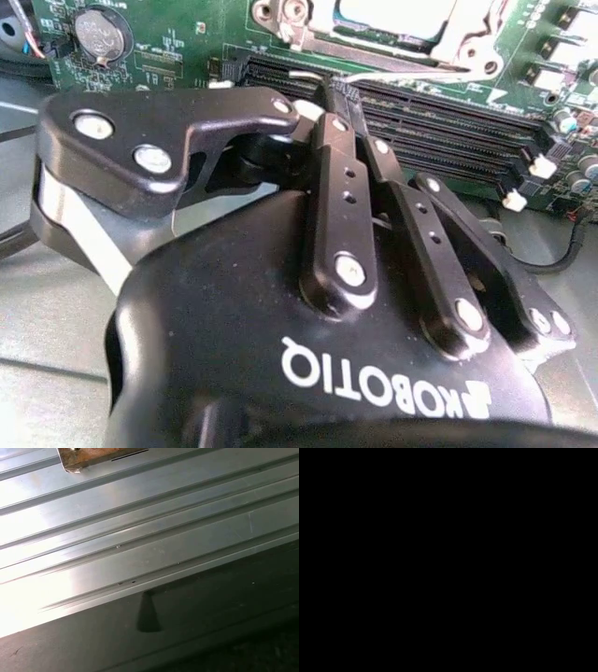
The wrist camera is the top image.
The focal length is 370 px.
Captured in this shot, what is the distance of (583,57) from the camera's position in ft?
0.474

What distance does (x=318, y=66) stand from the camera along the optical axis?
15.7 centimetres

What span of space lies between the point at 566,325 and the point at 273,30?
140mm

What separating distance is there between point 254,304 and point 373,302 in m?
0.022

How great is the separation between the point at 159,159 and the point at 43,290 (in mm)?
77

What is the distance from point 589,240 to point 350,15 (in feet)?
0.547

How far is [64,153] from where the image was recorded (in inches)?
2.50

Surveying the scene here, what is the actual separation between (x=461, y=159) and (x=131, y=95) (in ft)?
0.497

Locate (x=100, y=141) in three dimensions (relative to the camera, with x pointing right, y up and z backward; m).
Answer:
(-0.035, 0.015, -0.066)

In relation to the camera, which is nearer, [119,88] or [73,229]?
[73,229]

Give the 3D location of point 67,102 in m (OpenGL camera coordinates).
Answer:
(-0.043, 0.022, -0.068)

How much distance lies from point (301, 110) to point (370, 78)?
59 millimetres

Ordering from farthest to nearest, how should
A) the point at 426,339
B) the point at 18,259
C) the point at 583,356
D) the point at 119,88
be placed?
the point at 119,88 → the point at 583,356 → the point at 18,259 → the point at 426,339

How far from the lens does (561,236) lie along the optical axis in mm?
189

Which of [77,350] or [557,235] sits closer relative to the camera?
[77,350]

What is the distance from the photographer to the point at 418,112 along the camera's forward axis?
16.5 cm

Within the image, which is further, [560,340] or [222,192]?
[222,192]

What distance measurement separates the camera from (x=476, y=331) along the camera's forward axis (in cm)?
6.4

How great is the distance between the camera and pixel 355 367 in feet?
0.180

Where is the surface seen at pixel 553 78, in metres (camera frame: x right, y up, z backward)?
(0.101, 0.057, -0.145)

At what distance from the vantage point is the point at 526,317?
79mm

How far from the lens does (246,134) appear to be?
0.321 ft

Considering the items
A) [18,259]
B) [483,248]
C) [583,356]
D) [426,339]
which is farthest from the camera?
[583,356]
